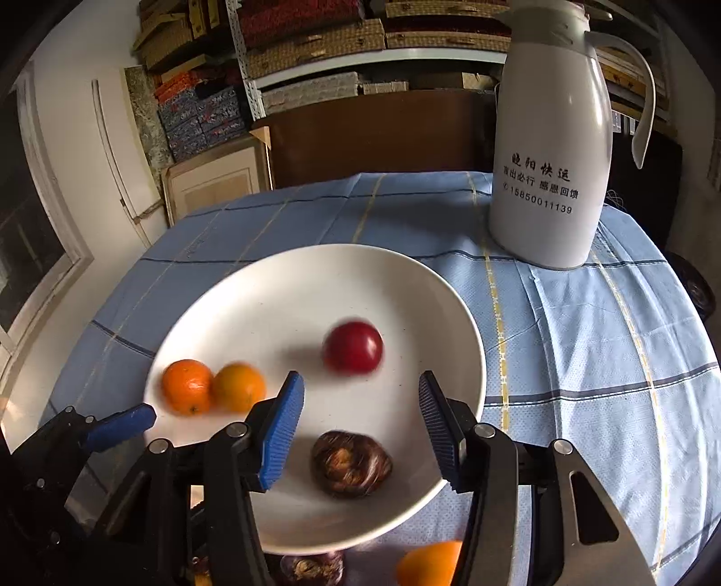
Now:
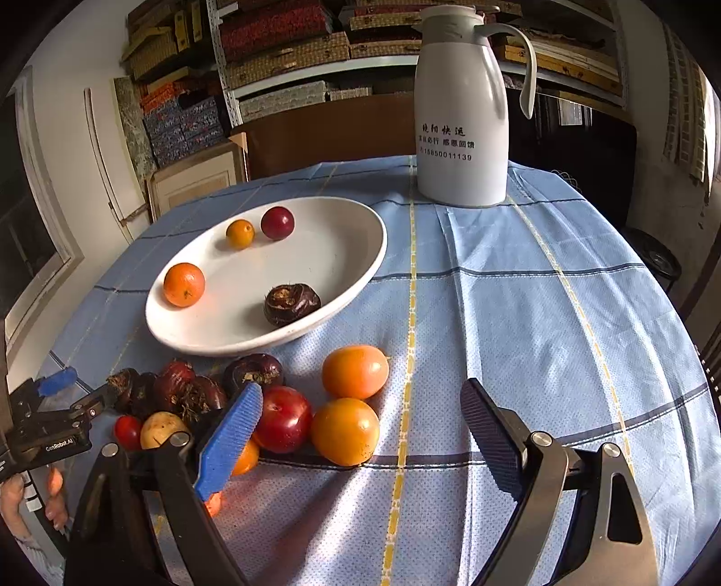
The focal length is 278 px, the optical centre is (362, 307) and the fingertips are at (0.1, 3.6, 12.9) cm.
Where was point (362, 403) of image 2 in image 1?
out of view
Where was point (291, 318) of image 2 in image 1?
[356, 496]
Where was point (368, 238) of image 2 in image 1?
[453, 338]
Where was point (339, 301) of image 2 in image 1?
[423, 499]
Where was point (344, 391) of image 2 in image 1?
out of view
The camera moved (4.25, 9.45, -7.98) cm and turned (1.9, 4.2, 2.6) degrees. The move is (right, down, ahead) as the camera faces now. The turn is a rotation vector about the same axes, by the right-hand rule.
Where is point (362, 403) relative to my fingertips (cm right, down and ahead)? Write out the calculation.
In image 1: out of view, so can't triangulate
Depth by eye ≈ 13.9 cm
Right of the camera ≈ 0.0 cm
Down from the camera ≈ 5.0 cm
Offset = (right, down, depth) - fingertips = (0.0, 5.0, 13.9) - (0.1, 3.6, 12.9) = (-0.1, 1.4, 1.0) cm
Between the fingers? maybe
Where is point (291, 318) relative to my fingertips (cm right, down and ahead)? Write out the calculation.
In image 1: (356, 496)
Lens distortion: too large to triangulate
Depth by eye ≈ 19.4 cm
Right of the camera = (x - centre x) * depth / focal length = (291 - 362) * 19.4 / 278 = -5.0 cm
Down from the camera = (y - centre y) * depth / focal length = (318 - 307) * 19.4 / 278 = 0.8 cm
Offset = (right, down, depth) - fingertips = (-5.0, 0.8, 19.4) - (0.1, 3.6, 12.9) = (-5.1, -2.8, 6.5) cm
Between the fingers? no
